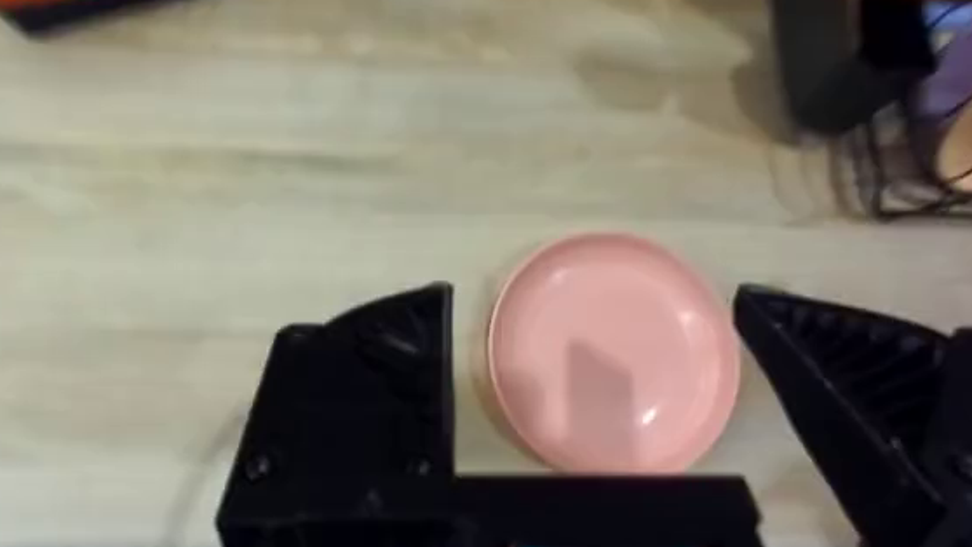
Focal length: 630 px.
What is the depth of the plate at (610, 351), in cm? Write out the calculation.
True span ≈ 18.5 cm
Edges: (486, 352), (739, 352)
Apparent span = 739 - 486 = 253 px
Depth = focal length × true span / apparent span = 630 × 18.5 / 253 = 46.1 cm
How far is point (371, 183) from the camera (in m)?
0.488
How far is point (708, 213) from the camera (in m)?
0.503
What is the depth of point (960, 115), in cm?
44.7
